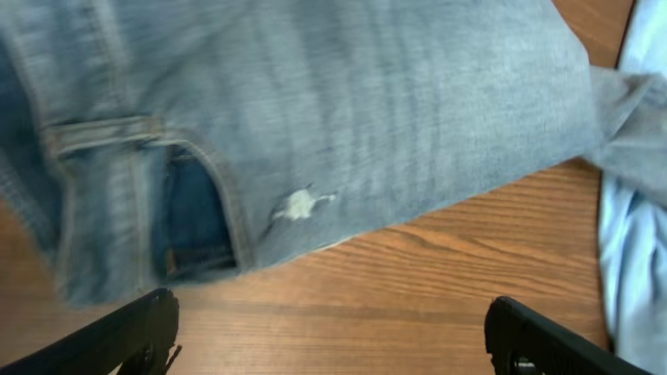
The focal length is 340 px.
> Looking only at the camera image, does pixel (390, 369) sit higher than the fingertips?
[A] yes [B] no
B
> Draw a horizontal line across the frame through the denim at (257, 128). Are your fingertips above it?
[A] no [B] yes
A
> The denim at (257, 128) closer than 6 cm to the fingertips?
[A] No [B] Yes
A
